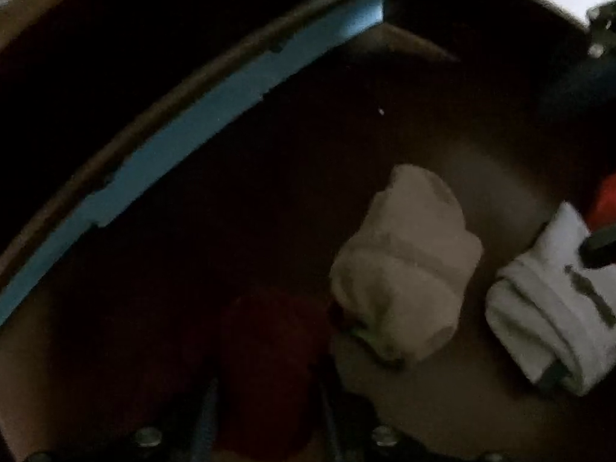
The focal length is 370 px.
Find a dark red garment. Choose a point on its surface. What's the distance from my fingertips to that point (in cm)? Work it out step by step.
Where the fingertips would meet: at (267, 370), depth ≈ 13.1 cm
Dark red garment: at (273, 339), depth ≈ 10.8 cm
Forward = object depth − fingertip depth = 10.8 − 13.1 = -2.3 cm
Right of the fingertips ≈ 0.2 cm
Down from the fingertips ≈ -1.5 cm
Straight-line distance = √(forward² + right² + down²) = √((-2.3)² + 0.2² + (-1.5)²) = 2.8 cm
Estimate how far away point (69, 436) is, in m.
0.157
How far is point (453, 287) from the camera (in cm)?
11.9
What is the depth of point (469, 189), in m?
0.159
